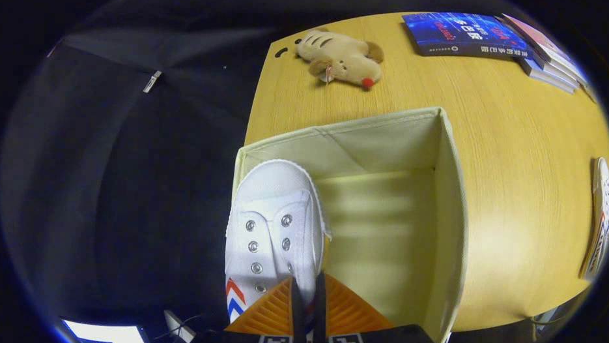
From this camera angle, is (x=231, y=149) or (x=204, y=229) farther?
(x=231, y=149)

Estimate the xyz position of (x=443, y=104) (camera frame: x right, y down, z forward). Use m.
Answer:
(0.227, -0.136, 0.284)

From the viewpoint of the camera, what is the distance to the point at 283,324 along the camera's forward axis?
77 mm

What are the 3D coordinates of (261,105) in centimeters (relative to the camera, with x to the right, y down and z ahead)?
(-10.8, -19.0, 50.9)

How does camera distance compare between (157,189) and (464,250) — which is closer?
(464,250)

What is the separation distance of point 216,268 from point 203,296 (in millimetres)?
156

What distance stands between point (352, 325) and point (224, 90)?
1.013m

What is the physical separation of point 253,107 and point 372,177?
0.375 metres

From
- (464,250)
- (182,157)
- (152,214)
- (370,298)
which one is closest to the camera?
(464,250)

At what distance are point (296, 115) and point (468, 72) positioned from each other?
1.209 feet

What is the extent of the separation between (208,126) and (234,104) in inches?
7.35

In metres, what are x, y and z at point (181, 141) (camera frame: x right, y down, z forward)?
(-0.483, -0.146, 0.740)

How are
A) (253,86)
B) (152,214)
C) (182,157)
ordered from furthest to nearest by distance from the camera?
(253,86) > (182,157) > (152,214)

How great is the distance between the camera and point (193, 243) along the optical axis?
0.701 meters

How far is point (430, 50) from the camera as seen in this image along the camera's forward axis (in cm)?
29.4

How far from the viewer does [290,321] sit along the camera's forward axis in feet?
0.260

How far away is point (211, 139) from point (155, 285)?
71.0cm

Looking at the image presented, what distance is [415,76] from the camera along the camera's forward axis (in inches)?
12.73

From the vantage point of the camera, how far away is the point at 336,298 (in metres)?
0.101

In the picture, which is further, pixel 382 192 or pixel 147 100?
pixel 147 100

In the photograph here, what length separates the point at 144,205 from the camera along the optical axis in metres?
0.584

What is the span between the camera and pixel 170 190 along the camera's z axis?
680 millimetres

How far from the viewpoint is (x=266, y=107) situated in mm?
496
